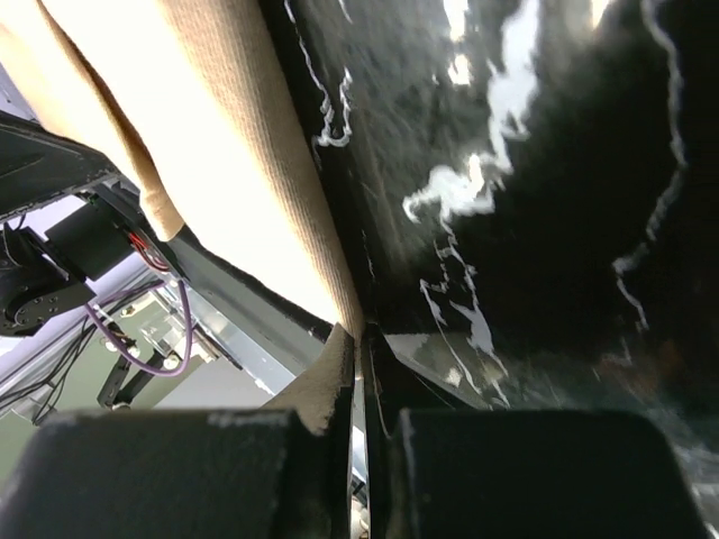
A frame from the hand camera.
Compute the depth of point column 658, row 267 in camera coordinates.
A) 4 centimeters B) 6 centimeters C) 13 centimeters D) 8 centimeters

B

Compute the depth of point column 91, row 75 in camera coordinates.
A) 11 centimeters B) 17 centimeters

B

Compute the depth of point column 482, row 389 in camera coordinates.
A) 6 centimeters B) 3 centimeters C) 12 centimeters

C

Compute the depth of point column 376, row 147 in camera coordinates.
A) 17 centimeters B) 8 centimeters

B

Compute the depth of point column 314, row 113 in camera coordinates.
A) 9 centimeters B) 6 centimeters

A

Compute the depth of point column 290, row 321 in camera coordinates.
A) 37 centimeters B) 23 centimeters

B

